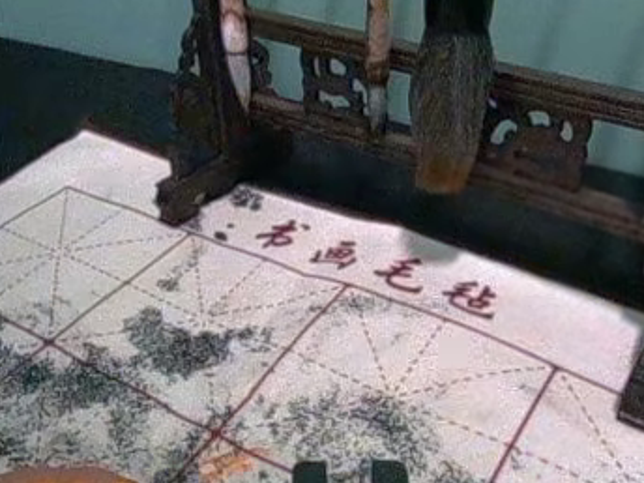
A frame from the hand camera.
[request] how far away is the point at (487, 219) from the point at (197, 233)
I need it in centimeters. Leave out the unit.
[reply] 15.3
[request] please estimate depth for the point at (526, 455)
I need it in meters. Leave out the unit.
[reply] 0.266
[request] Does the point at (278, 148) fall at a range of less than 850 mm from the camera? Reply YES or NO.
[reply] YES.
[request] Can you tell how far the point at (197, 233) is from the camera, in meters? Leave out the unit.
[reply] 0.395
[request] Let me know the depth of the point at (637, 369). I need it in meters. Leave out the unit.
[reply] 0.272
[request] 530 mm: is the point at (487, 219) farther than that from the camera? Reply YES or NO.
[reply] NO.
